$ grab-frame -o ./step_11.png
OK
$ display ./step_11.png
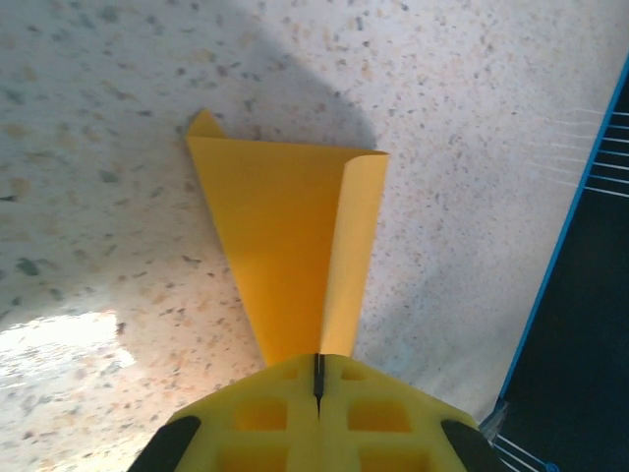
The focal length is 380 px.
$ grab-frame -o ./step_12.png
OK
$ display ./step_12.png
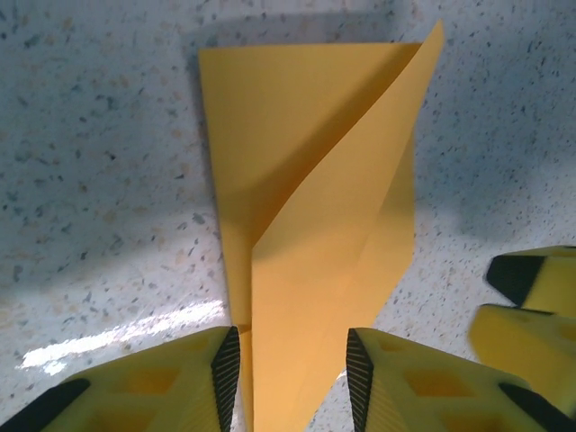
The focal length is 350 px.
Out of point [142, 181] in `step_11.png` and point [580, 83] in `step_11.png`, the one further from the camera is point [580, 83] in `step_11.png`.
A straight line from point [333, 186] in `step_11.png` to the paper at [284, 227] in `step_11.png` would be 2cm long.
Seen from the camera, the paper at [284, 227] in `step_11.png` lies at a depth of 12cm.
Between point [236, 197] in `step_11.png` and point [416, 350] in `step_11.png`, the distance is 20cm.
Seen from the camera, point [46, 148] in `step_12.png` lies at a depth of 10cm.
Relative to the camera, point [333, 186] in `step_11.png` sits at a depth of 12cm.
